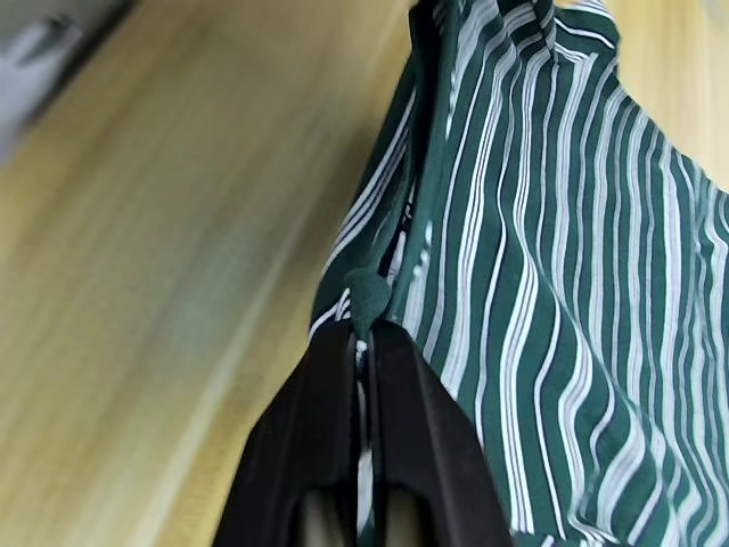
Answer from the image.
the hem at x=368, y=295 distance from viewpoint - 9.4 centimeters
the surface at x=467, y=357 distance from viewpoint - 14.9 centimeters
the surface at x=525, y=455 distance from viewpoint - 15.0 centimeters
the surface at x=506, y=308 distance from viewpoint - 15.8 centimeters
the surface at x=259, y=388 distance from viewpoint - 13.2 centimeters
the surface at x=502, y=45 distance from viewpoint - 18.5 centimeters
